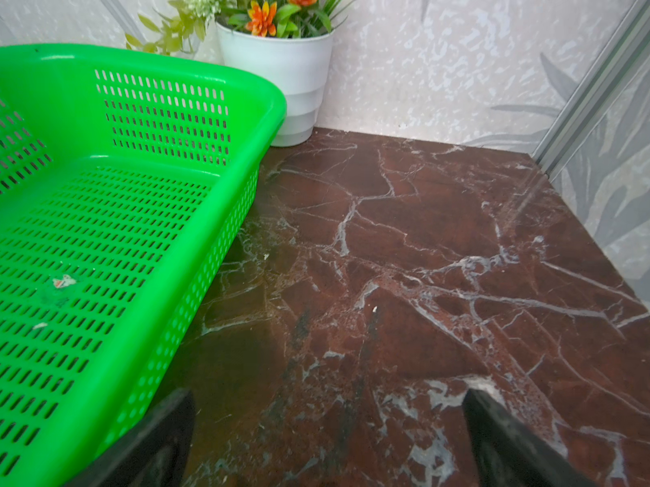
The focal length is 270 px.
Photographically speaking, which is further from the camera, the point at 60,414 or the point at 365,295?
the point at 365,295

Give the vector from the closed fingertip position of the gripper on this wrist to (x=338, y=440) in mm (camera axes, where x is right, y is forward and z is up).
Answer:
(7, 62, -55)

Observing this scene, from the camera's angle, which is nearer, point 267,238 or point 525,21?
point 267,238

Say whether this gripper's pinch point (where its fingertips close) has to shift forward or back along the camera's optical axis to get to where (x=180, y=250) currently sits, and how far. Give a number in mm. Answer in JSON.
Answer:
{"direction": "forward", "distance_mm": 18}

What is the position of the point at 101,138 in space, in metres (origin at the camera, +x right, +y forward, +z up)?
(-0.239, 0.294, 0.105)

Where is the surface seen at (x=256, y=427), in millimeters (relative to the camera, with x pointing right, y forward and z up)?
(-39, 156, -98)

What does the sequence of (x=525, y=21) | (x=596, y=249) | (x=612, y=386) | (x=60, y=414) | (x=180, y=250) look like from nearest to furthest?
1. (x=60, y=414)
2. (x=180, y=250)
3. (x=612, y=386)
4. (x=596, y=249)
5. (x=525, y=21)

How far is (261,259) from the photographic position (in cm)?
23.4

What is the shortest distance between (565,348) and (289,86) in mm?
332

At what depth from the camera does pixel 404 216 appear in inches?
11.55

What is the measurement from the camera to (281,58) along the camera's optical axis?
27.2 cm

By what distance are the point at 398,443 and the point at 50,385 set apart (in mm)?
206

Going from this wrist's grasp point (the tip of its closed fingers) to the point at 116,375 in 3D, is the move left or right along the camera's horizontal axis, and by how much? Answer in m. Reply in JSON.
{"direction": "left", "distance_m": 0.064}

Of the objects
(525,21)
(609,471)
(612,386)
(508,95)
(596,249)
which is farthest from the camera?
(508,95)

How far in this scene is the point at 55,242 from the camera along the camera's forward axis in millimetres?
224

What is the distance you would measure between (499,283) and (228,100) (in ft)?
0.960

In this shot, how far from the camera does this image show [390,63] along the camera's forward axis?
377 millimetres

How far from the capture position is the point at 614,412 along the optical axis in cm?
18.4

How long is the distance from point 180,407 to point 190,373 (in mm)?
95

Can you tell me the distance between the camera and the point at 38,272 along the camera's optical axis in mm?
206

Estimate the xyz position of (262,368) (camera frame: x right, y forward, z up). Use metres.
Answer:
(-0.040, 0.176, -0.075)

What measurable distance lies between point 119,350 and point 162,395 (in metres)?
0.097

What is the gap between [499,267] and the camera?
26.0 cm

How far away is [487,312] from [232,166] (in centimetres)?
22.1

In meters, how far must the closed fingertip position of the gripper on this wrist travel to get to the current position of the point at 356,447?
0.086

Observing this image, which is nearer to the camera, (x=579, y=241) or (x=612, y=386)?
(x=612, y=386)

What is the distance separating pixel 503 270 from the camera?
10.14 inches
